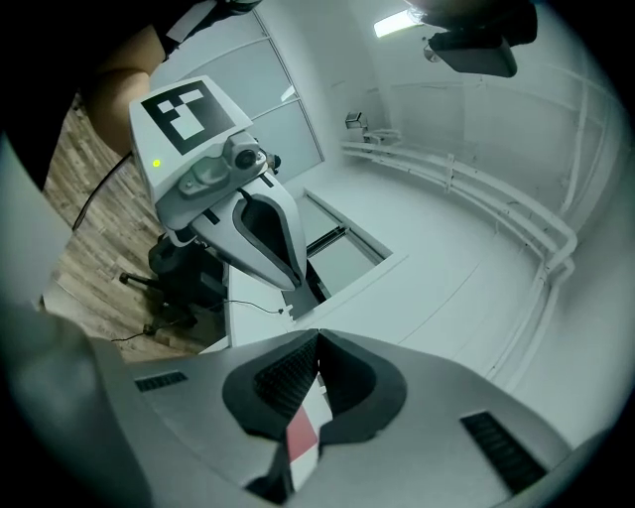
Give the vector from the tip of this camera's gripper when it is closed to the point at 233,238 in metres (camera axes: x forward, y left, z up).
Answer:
(-0.009, 0.054, 0.065)

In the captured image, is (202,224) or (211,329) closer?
(202,224)

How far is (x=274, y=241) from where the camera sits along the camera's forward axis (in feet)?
0.450

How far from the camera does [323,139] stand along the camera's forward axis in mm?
2287

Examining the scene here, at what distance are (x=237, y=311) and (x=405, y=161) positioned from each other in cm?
232.8

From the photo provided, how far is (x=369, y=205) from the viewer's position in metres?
1.779

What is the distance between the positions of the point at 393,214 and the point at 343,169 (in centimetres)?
169.1

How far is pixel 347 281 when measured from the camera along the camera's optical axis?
1.492 meters

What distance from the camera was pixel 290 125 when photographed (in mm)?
1956

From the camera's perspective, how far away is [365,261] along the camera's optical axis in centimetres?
155.3

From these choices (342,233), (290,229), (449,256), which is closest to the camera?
(290,229)

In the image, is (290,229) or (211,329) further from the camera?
(211,329)

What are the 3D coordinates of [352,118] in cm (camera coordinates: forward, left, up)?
(203.4, -57.5, 235.8)

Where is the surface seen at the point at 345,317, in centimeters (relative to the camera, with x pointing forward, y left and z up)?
(110.5, -20.4, -48.2)

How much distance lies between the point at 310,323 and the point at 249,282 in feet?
1.921

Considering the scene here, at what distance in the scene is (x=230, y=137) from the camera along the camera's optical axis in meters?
0.077

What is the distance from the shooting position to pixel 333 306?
46.30 inches

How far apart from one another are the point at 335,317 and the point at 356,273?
547 millimetres

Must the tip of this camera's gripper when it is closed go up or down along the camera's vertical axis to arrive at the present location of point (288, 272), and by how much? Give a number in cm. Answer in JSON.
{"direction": "up", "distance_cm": 3.9}

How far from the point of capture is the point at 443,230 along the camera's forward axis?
3.971 ft

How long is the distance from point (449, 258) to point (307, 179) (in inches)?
100.17

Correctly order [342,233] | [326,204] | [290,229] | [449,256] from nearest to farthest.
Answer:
[290,229] → [449,256] → [342,233] → [326,204]

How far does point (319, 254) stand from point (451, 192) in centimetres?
185.4

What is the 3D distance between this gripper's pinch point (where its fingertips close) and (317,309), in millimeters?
1167

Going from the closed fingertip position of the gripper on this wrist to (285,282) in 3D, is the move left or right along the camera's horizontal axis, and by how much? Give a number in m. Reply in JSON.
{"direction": "left", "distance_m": 0.021}

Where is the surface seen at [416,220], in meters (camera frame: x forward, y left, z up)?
(1.396, -1.014, 0.358)

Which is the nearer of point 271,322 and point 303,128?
point 271,322
